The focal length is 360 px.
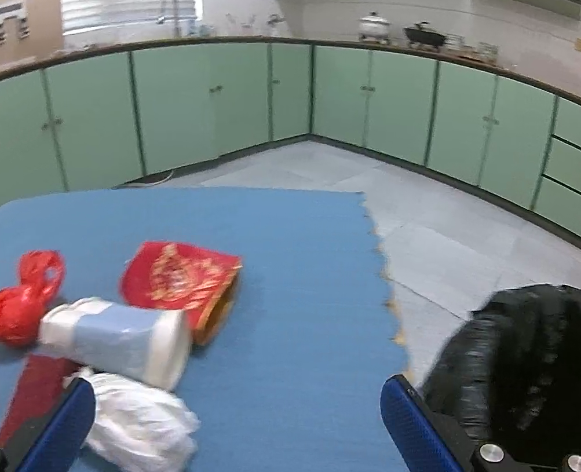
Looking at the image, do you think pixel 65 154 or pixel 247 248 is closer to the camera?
pixel 247 248

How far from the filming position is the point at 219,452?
0.536 ft

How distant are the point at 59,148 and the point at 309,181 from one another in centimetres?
128.3

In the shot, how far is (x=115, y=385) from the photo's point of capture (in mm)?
149

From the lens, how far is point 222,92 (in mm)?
1935

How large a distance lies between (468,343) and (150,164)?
183.5cm

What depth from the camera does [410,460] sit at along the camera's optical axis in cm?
8.2

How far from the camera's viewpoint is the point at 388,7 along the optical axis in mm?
2307

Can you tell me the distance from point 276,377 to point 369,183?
72.61 inches

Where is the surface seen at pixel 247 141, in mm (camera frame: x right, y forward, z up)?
(-264, 2222, 612)

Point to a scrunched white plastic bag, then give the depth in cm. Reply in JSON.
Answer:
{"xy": [142, 425], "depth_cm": 14.0}

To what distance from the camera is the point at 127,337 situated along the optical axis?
165 mm

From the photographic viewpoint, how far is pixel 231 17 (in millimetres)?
2324

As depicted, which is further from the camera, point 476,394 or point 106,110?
point 106,110

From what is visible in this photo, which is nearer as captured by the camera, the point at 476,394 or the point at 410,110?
the point at 476,394

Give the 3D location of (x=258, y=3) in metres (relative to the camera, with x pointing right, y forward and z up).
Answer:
(-0.180, 2.456, 1.907)

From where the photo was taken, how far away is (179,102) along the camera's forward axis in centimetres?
175.6

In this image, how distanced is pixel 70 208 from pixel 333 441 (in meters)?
0.442
